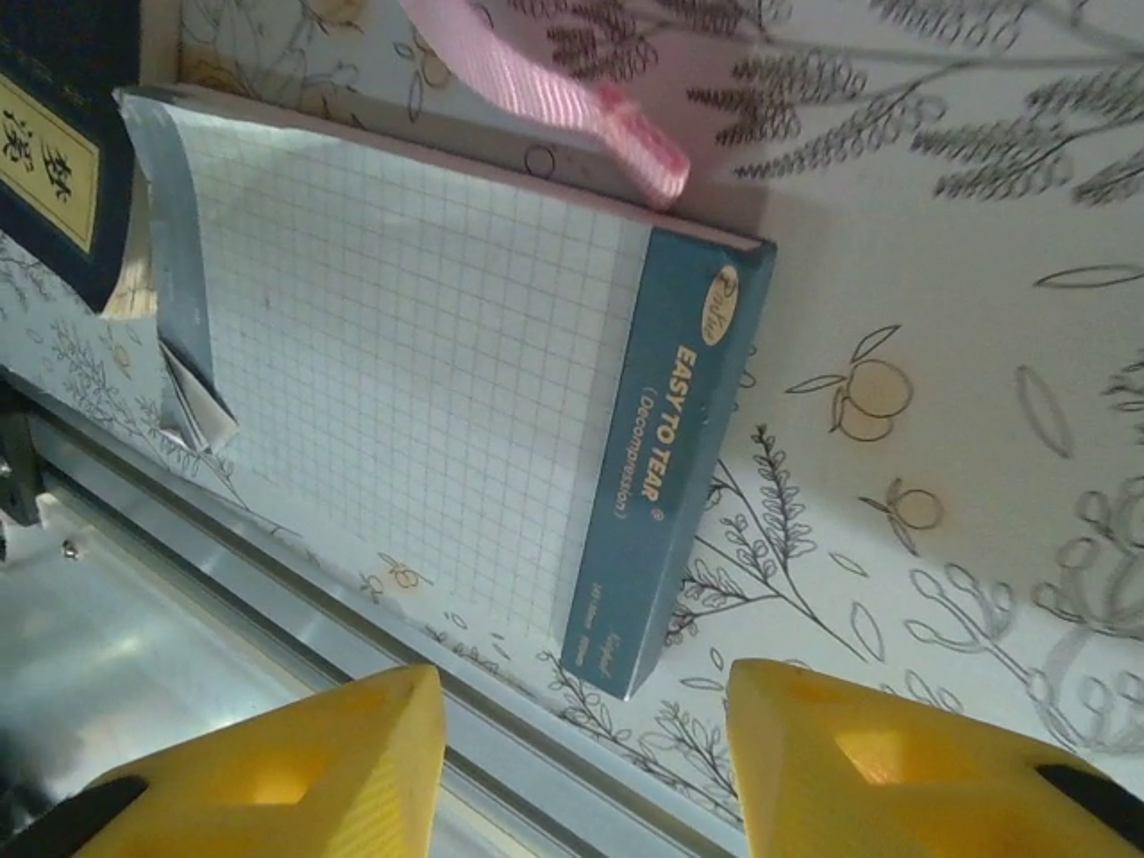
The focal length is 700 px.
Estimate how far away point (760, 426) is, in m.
0.119
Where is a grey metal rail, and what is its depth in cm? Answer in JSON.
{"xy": [218, 583], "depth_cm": 25.5}
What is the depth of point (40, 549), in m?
0.338
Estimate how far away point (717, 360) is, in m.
0.104
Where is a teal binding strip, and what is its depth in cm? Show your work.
Position in the image: (671, 465)
Edge pixels: (605, 448), (711, 475)
Span in pixels = √((711 − 605)² + (475 − 448)²) = 109 px
True span ≈ 1.8 cm
Distance = focal length × true span / span in pixels = 700 × 1.8 / 109 = 11.6 cm
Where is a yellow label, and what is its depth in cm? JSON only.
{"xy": [54, 126], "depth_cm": 18.3}
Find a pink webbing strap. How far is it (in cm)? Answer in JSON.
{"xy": [555, 90], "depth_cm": 10.2}
